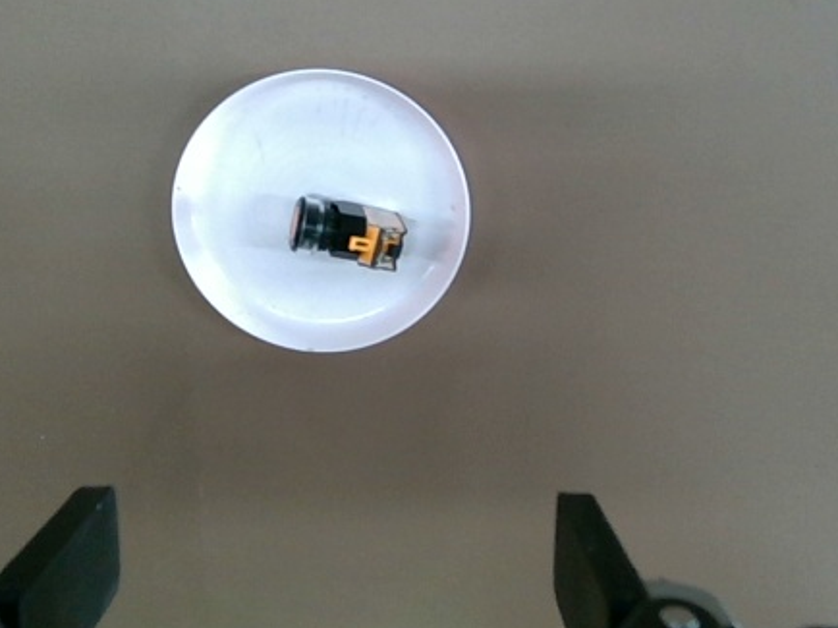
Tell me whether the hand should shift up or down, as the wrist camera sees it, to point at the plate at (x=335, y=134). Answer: up
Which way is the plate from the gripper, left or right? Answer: left
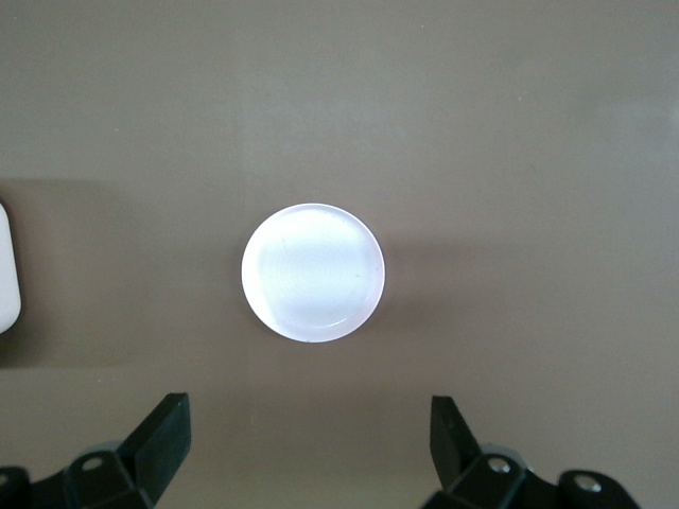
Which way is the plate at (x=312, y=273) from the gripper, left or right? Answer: left
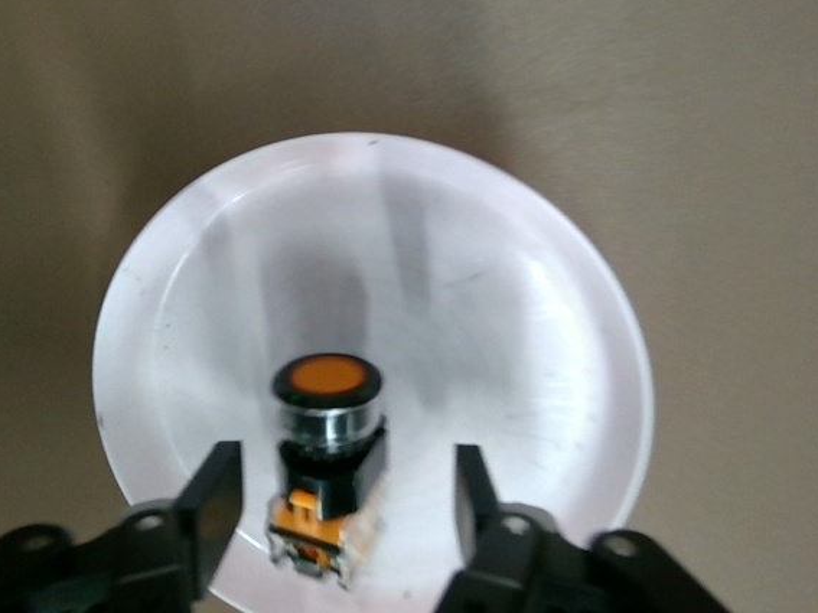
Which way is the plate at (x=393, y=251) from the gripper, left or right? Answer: right
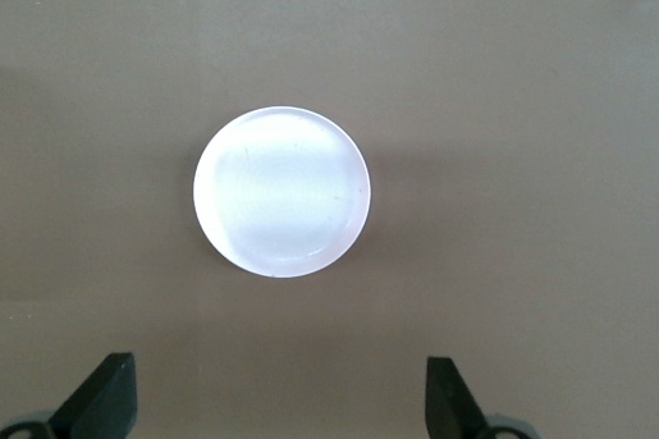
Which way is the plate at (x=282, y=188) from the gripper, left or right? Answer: left
